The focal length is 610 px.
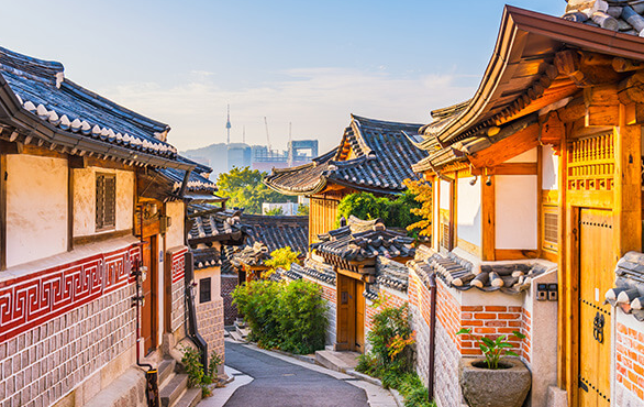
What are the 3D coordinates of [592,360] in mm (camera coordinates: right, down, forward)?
(2634, 1523, 6029)

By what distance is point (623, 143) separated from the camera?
509 centimetres

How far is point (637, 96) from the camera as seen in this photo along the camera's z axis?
4.75m

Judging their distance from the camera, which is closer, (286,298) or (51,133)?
(51,133)

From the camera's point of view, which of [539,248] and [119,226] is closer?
[539,248]

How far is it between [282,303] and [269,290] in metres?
2.10

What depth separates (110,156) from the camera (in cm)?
690

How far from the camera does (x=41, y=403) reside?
639 centimetres

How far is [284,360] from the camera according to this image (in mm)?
19582

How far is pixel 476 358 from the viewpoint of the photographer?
7368 millimetres

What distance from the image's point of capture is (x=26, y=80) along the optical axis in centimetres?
765

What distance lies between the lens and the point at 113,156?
22.6 ft

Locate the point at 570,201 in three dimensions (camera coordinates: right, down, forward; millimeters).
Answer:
(2557, -17, 6355)

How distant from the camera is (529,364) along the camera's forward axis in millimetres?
6898

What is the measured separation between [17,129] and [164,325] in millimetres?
8191

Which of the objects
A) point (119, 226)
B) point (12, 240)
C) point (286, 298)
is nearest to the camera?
point (12, 240)

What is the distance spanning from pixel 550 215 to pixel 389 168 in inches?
631

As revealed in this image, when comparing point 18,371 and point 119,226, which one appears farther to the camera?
point 119,226

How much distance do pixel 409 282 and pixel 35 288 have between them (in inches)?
333

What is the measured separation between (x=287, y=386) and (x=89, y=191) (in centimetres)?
754

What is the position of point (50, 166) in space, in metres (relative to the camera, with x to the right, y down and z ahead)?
(-3.00, -0.41, 6.68)

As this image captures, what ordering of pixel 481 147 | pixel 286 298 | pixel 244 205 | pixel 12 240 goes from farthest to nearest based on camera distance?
pixel 244 205 → pixel 286 298 → pixel 481 147 → pixel 12 240

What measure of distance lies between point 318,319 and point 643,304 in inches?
621
